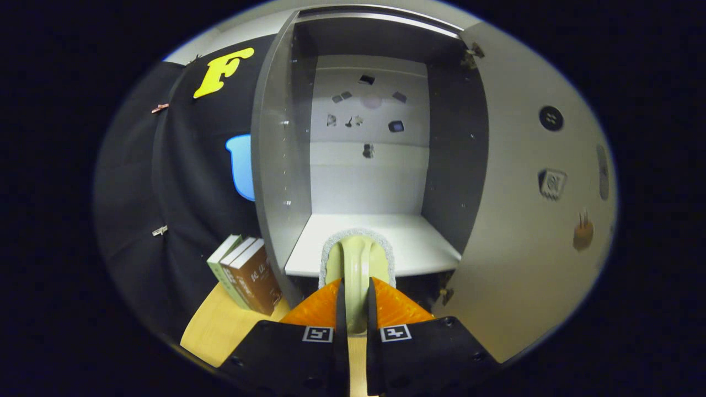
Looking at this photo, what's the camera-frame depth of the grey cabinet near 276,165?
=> 253 millimeters
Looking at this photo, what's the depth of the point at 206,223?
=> 579 millimeters
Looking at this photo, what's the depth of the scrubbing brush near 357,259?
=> 143 millimeters
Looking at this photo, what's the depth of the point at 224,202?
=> 575 millimeters
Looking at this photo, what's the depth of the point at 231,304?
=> 416 millimeters
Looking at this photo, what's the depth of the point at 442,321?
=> 65 millimeters
